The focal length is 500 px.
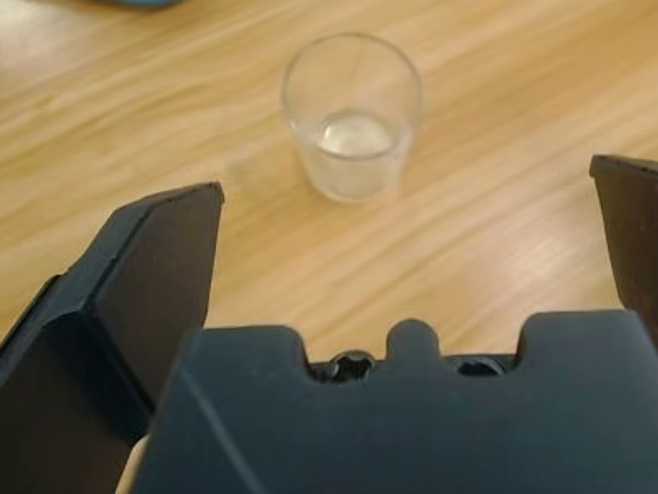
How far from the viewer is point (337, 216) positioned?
0.318 meters

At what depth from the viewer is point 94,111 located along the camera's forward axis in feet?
1.124

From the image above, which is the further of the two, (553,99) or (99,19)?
(99,19)

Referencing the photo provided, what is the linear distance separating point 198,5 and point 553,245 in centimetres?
29.3

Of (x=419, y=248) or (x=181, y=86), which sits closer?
(x=419, y=248)

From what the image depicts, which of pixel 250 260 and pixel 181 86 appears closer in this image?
pixel 250 260

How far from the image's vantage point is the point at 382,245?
0.313 metres

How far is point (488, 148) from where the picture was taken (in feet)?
1.055

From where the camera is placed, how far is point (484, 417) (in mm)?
48

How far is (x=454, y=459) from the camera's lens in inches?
1.78

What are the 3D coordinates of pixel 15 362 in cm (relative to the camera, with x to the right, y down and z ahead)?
(-4.2, 1.5, 7.5)

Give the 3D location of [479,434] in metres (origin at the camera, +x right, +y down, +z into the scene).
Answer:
(0.014, 0.018, 0.047)

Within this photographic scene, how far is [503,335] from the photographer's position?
29.7cm

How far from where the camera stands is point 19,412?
7.4cm

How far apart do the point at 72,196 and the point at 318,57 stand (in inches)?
6.96

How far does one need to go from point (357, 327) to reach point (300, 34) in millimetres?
205

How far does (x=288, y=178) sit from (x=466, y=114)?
128 mm
